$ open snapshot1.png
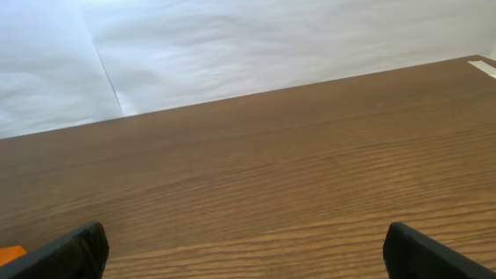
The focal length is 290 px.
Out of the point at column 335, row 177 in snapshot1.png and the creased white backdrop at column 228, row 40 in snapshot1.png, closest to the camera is the point at column 335, row 177 in snapshot1.png.
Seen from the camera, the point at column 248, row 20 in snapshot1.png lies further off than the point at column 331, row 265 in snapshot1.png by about 29 centimetres.
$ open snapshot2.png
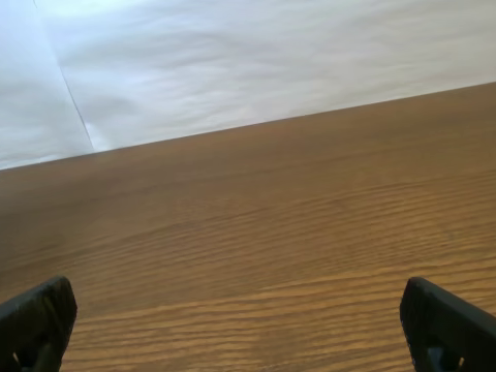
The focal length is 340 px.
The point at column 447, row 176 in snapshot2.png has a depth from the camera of 43 centimetres.
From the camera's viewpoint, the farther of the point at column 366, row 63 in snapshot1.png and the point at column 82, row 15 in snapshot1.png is the point at column 366, row 63 in snapshot1.png.
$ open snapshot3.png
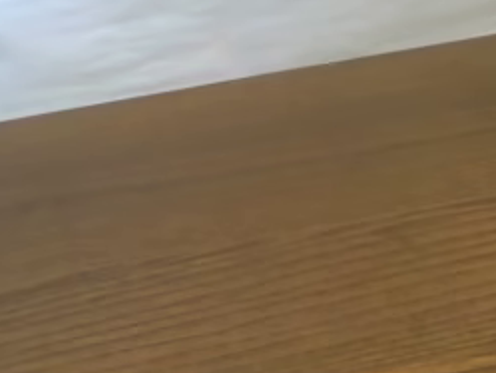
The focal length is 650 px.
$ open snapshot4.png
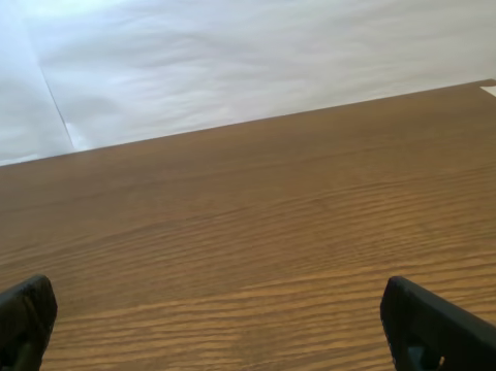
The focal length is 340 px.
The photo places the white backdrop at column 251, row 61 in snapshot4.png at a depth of 58 centimetres.
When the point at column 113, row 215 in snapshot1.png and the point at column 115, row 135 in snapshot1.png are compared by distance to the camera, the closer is the point at column 113, row 215 in snapshot1.png.
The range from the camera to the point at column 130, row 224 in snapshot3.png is 45 centimetres.
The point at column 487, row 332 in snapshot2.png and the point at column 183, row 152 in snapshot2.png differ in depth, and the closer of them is the point at column 487, row 332 in snapshot2.png.
